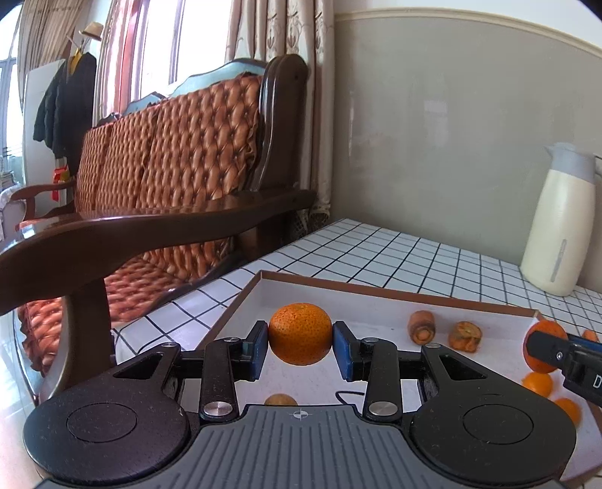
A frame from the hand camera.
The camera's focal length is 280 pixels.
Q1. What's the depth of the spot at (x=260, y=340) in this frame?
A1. 4.6 inches

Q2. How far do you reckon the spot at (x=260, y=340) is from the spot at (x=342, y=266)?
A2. 12.7 inches

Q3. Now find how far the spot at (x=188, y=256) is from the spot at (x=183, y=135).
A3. 13.3 inches

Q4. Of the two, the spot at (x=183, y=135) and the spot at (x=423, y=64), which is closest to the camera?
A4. the spot at (x=423, y=64)

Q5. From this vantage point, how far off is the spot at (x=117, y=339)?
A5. 9.8 inches

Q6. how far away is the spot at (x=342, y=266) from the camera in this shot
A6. 16.8 inches

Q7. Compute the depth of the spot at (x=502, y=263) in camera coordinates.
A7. 18.5 inches

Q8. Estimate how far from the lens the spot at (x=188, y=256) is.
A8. 26.0 inches

